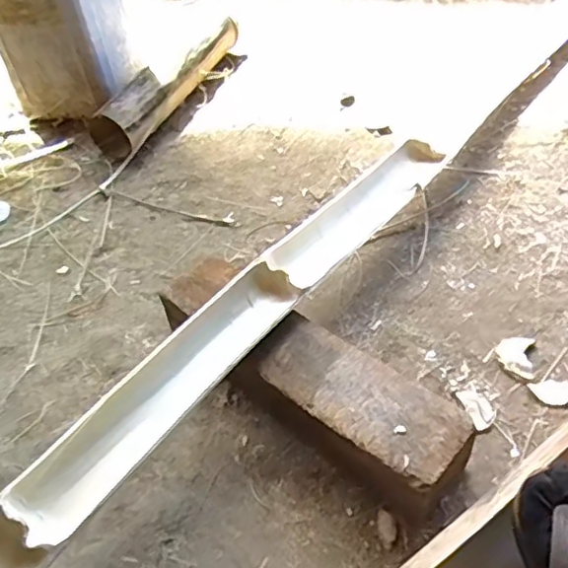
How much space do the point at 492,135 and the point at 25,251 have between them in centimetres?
89.8

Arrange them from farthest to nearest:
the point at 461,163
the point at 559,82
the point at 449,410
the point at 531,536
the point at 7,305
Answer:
the point at 559,82, the point at 461,163, the point at 7,305, the point at 449,410, the point at 531,536

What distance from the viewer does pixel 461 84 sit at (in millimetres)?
1296

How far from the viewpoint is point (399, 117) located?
4.003 ft

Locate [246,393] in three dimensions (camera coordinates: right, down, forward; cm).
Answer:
(-5.1, 14.9, 81.5)

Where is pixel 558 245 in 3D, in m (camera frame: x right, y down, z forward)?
(0.438, -0.062, 0.959)

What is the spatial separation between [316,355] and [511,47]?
1004 mm

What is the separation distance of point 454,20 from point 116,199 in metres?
0.976

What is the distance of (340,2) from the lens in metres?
1.621

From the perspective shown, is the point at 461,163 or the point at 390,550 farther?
the point at 461,163

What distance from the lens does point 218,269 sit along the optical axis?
83.6 centimetres

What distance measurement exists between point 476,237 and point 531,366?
26.1 centimetres

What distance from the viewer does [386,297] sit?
900 mm

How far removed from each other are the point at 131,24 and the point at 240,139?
0.643 metres

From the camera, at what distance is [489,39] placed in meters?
1.420

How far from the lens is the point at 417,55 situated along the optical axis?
141.3cm

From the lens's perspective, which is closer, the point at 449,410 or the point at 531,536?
the point at 531,536

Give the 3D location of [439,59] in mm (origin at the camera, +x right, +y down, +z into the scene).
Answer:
(359, -518, 1388)

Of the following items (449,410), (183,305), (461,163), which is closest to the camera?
(449,410)

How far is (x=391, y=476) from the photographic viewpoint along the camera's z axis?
0.629 m

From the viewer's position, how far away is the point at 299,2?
163.3cm

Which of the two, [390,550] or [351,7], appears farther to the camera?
[351,7]

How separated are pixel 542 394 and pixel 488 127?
23.82 inches
